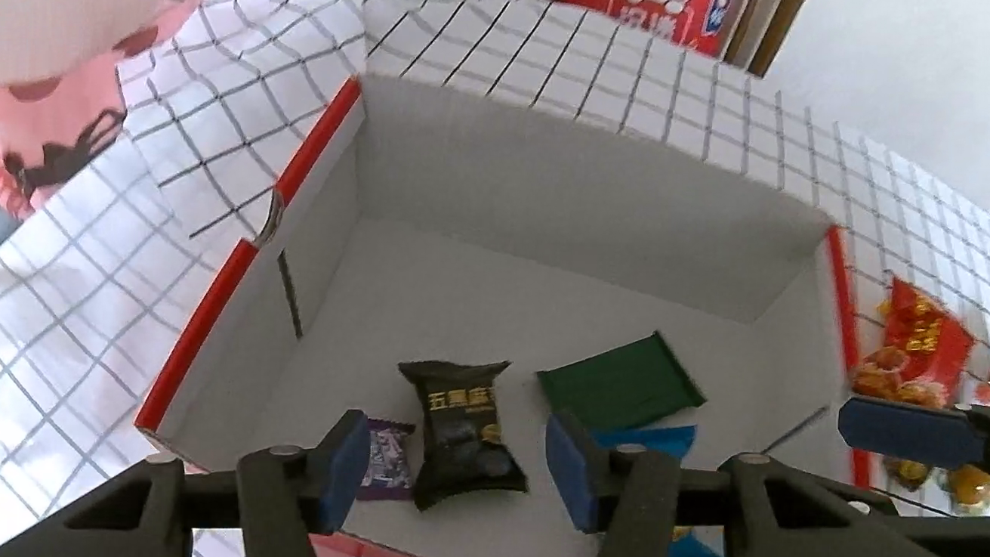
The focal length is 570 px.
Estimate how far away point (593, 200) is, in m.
0.307
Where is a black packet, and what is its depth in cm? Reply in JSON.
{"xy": [466, 453], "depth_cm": 25.2}
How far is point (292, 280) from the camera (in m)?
0.267
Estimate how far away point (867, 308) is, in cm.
36.6
